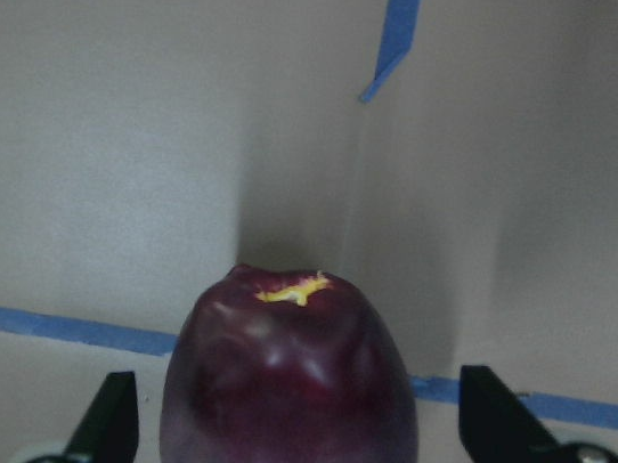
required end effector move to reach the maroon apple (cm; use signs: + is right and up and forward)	[-0.3, 1.1, -1.8]
